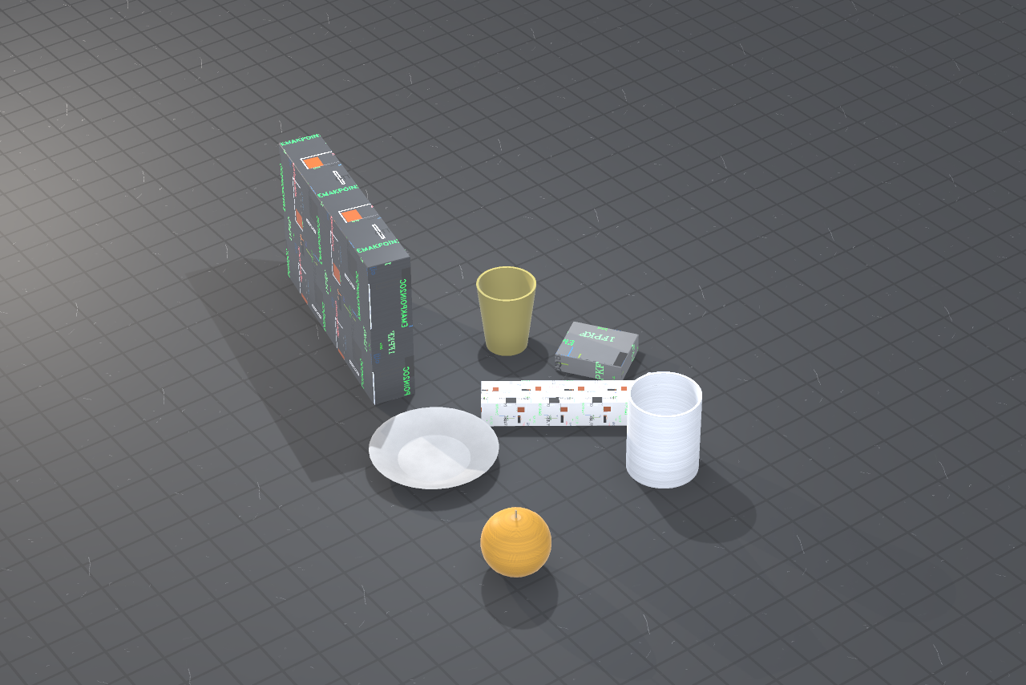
Input: Based on this photo, what's the distance between the plate at (434, 447) and the mug at (664, 429)? I need it in centimetres. Don't use digits.
Output: Thirty centimetres
Input: Tell which is farther away: the cup at (506, 308) or point (858, 678).
Output: The cup at (506, 308)
Input: I'd like the distance from the camera to the mug at (664, 429). I need it in centimetres. Don't use digits.
Output: Two hundred ninety-five centimetres
Input: If I'm looking through this camera, how far away is point (737, 416)? I need it in centimetres. Don't use digits.
Output: Three hundred twelve centimetres
Input: In this picture, how far from the camera is the plate at (434, 447)? I need it in centimetres. Don't use digits.
Output: Three hundred six centimetres
